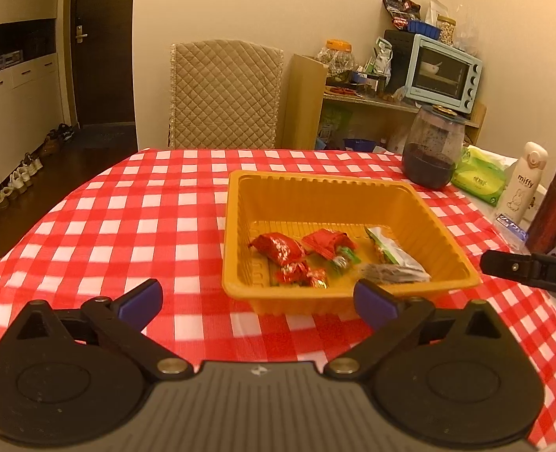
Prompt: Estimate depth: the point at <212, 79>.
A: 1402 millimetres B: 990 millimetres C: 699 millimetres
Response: B

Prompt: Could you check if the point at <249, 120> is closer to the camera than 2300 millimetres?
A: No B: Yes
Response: B

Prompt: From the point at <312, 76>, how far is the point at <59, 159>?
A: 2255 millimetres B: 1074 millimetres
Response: A

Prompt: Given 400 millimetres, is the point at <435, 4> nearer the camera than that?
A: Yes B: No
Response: B

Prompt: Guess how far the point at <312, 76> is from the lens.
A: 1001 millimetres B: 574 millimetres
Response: A

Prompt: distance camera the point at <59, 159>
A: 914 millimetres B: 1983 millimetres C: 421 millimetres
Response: B

